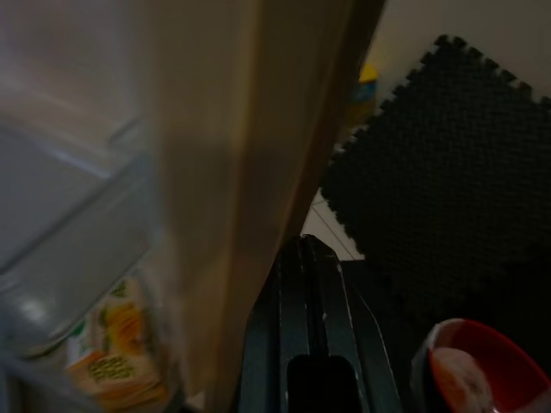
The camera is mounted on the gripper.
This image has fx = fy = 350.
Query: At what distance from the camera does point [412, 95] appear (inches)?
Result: Approx. 39.0 in
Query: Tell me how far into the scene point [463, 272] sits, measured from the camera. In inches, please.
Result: Approx. 34.1 in
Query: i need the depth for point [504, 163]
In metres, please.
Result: Approx. 0.834 m
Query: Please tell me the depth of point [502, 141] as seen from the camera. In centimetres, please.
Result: Approx. 84.6 cm
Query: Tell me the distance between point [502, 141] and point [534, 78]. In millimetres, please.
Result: Approx. 149 mm
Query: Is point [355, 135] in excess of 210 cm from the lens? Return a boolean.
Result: False
